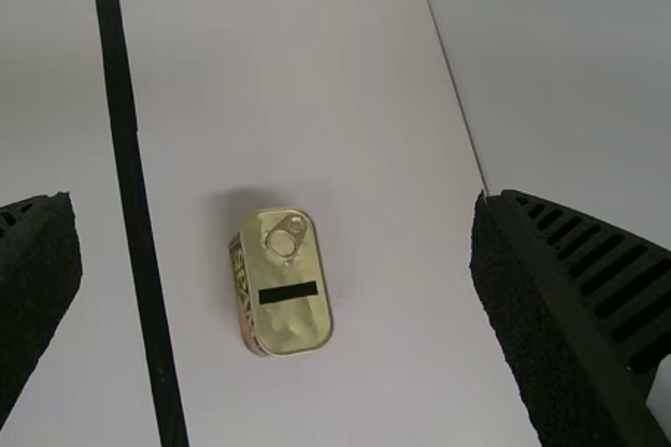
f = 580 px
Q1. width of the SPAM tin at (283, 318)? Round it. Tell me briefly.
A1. The SPAM tin at (283, 318): about 6 centimetres.

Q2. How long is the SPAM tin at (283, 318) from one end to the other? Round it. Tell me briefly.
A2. Around 10 centimetres long.

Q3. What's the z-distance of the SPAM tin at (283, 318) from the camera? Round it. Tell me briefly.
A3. Depth: 39 centimetres.

